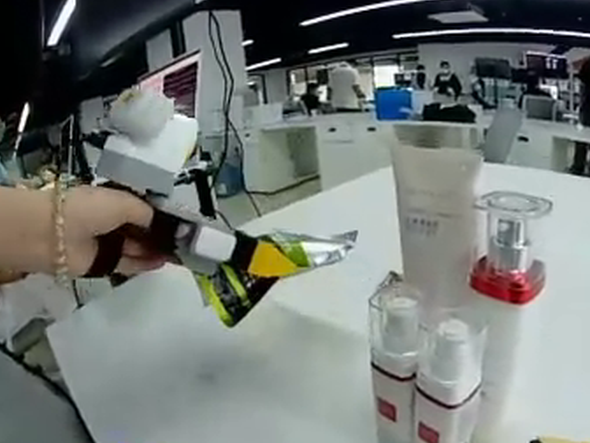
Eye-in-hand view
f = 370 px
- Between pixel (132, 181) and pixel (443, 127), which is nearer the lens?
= pixel (132, 181)
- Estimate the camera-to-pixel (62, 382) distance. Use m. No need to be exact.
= 0.36
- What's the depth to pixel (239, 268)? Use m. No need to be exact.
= 0.28
